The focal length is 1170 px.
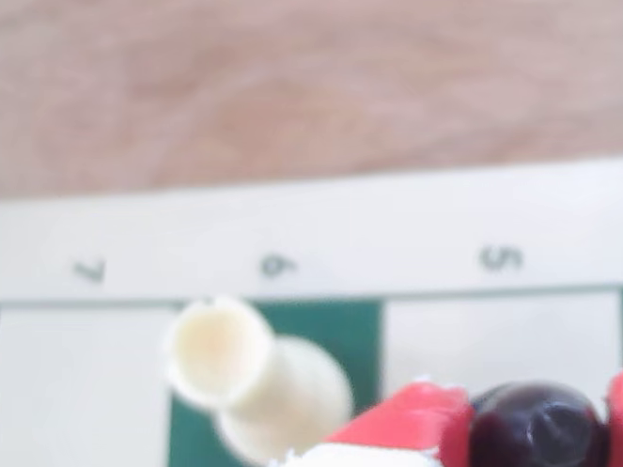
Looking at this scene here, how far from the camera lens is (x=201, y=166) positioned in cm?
20.9

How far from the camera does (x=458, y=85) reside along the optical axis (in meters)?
0.202

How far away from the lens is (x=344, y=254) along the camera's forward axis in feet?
0.636

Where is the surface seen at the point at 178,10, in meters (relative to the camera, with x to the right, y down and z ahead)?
(-0.027, -0.044, 0.226)

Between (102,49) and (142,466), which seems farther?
(102,49)

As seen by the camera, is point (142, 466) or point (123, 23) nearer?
point (142, 466)

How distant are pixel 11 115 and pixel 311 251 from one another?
0.074 m

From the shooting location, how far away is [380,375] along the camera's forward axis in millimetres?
184

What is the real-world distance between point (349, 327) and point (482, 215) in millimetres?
29

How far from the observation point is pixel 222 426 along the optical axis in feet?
0.616

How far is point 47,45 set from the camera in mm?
232

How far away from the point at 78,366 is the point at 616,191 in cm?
9.7

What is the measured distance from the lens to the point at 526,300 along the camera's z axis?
18.2 centimetres

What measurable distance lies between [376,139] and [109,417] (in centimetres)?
6.7

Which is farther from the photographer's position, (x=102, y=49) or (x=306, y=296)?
(x=102, y=49)

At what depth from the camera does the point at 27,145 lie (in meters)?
0.222

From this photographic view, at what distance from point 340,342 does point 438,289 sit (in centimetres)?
1.8

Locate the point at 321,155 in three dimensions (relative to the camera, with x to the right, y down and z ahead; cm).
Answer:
(0.2, -1.4, 20.3)

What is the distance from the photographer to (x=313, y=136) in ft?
0.674

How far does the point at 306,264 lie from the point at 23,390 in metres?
0.057

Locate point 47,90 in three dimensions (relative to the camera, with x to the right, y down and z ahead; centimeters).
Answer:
(-5.4, -2.8, 22.7)
